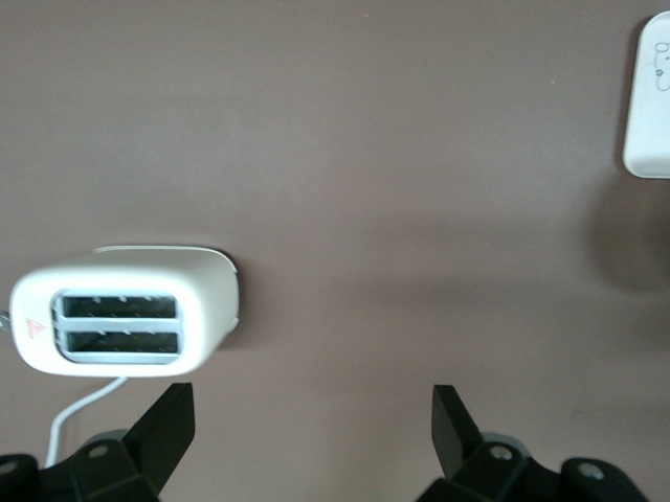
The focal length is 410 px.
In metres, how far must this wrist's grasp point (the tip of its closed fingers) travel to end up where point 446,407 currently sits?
0.058

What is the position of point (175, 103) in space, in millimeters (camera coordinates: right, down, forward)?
(-230, -215, 568)

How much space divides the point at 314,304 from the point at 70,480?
1.700 feet

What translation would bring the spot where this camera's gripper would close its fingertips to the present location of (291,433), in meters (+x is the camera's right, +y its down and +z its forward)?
(-0.065, 0.224, 0.484)

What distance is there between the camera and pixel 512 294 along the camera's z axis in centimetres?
61.6

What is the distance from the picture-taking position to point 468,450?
0.114m

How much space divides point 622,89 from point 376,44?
0.355 metres

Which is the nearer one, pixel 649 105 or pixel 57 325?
pixel 57 325

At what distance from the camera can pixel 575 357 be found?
24.89 inches

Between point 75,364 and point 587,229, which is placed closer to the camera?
point 75,364

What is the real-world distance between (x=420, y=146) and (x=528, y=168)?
6.35 inches

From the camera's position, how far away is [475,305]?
0.618 metres

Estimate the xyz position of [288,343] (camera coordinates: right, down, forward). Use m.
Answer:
(-0.077, 0.136, 0.625)

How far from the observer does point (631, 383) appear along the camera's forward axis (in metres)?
0.640

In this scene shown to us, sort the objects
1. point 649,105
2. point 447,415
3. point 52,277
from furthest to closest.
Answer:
point 649,105 > point 52,277 > point 447,415

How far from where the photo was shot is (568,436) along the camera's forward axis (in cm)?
65.3

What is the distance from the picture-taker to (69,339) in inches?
18.42

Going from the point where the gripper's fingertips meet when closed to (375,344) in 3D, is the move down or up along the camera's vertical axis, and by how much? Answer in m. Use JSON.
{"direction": "down", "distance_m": 0.075}

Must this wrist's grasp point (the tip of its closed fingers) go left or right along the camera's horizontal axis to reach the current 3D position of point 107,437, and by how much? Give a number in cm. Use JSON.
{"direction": "left", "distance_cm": 5.6}

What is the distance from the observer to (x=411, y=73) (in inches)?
22.26

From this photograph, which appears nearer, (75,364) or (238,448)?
(75,364)

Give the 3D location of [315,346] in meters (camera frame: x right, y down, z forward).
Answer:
(-0.035, 0.141, 0.626)

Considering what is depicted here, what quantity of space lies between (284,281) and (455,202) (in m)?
0.280

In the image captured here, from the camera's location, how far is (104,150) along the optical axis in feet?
1.895

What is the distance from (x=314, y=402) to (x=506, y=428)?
31.2 cm

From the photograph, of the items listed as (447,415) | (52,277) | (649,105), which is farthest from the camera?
(649,105)

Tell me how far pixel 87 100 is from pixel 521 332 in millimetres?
724
